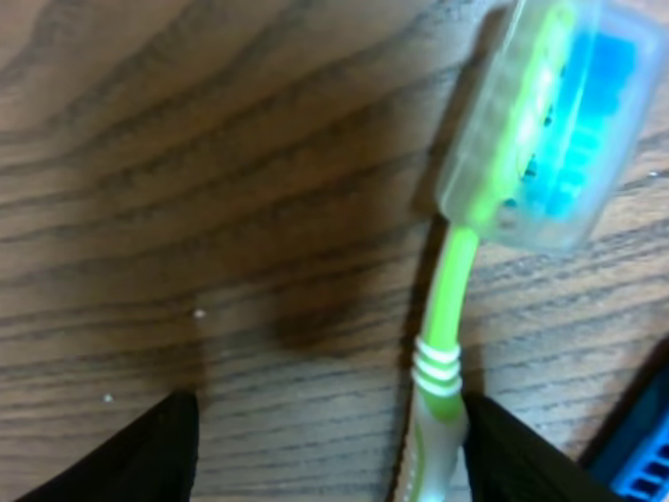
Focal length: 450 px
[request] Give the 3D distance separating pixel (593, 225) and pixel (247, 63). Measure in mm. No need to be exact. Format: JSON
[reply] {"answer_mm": 68}
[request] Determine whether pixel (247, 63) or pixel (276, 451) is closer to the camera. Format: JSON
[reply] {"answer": "pixel (247, 63)"}
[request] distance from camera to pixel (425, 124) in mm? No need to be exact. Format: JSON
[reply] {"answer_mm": 80}
